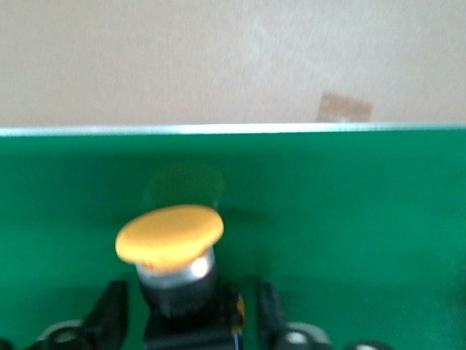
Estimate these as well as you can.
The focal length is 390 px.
Tell me the width of the yellow button in the real world. I need it in centimetres. Just the number. -> 3.7
How far is the yellow button from where the picture was taken in centimetres? Just the number. -> 13.1
